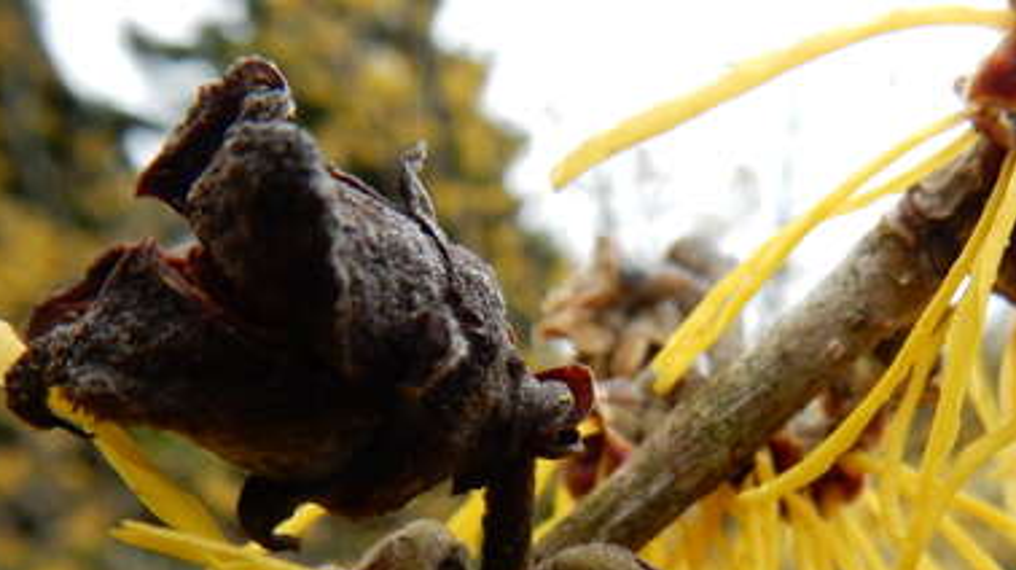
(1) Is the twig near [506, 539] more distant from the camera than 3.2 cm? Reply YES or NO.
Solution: YES
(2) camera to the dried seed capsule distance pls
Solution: I'd estimate 4.2 cm.
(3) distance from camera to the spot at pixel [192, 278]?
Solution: About 4.3 cm.
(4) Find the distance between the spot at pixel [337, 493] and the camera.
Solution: Somewhere near 4.5 cm.
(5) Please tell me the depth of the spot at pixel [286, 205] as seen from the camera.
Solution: Around 4.1 cm.
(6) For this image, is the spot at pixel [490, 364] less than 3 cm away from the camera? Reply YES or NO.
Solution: NO
